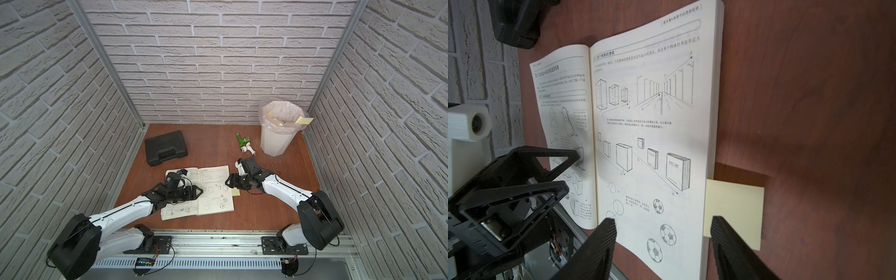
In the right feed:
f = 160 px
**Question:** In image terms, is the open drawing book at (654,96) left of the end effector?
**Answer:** yes

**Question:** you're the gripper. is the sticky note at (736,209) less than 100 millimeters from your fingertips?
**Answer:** yes

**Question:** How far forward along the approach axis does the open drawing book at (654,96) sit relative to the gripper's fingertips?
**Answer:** approx. 11.2 centimeters

